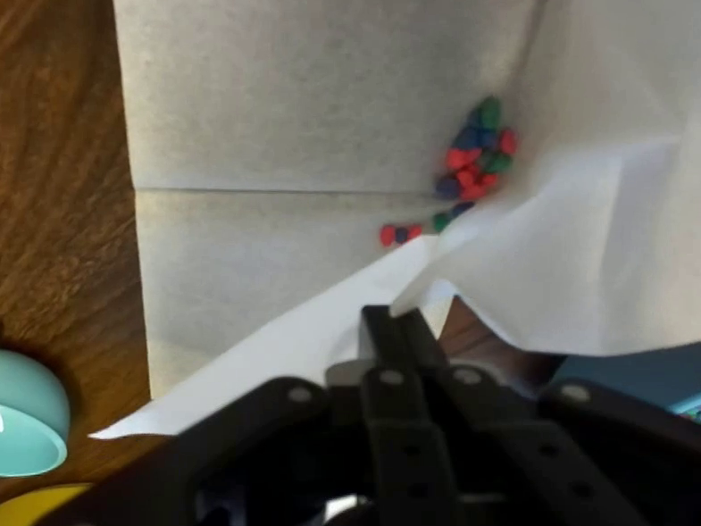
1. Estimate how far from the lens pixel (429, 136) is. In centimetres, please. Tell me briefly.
22.0 cm, roughly.
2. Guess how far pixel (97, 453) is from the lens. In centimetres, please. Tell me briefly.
I'd estimate 30.9 cm.
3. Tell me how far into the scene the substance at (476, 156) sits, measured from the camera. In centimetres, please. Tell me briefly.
Looks like 22.1 cm.
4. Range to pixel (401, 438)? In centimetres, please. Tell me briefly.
Roughly 10.0 cm from the viewpoint.
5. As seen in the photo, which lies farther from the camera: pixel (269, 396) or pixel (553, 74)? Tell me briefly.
My answer is pixel (553, 74).
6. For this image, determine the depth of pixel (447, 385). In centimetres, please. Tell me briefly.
Roughly 12.7 cm from the viewpoint.
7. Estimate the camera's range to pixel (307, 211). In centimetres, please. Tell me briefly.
Estimated at 23.0 cm.
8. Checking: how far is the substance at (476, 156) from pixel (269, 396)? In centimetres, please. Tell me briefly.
They're about 13.2 cm apart.
